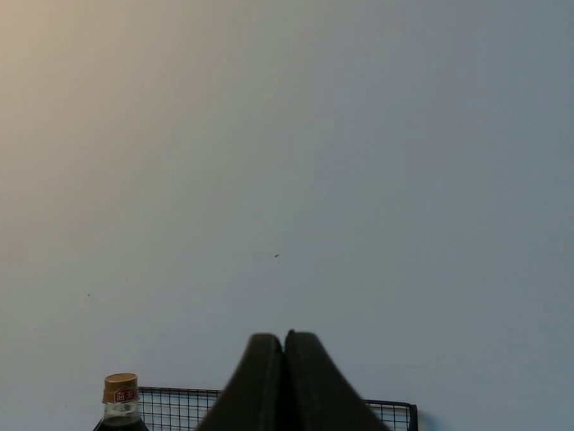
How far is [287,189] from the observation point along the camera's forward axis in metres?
0.637

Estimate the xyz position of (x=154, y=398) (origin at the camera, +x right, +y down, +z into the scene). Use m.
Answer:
(-0.166, 0.229, 0.718)

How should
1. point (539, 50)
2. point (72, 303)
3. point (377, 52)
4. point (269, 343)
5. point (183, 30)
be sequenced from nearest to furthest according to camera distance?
point (269, 343), point (539, 50), point (377, 52), point (183, 30), point (72, 303)

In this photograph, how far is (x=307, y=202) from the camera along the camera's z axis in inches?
24.82

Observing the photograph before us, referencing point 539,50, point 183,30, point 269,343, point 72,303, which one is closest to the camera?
point 269,343

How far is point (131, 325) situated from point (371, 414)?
0.680 meters

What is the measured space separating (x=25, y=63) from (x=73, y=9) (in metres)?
0.102

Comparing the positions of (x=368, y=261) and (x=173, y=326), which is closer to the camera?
(x=368, y=261)

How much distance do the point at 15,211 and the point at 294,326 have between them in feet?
1.383

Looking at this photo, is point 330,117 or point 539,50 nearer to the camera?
point 539,50

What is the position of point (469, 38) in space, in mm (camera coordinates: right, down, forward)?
(174, -169, 566)

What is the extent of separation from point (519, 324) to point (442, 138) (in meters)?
0.194

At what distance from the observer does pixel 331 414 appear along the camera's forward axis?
83mm

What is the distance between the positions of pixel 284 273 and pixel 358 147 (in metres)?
0.160

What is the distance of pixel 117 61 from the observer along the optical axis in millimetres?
705

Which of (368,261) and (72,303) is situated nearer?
(368,261)

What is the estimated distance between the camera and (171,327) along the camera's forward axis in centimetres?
70.1

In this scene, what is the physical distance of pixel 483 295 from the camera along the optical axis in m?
0.573

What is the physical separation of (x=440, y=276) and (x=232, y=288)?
23.3cm

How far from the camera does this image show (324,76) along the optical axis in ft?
2.021

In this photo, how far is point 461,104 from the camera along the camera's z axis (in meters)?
0.572

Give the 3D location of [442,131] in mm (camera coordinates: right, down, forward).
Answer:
(152, -83, 578)

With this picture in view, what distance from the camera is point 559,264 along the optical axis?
0.549m
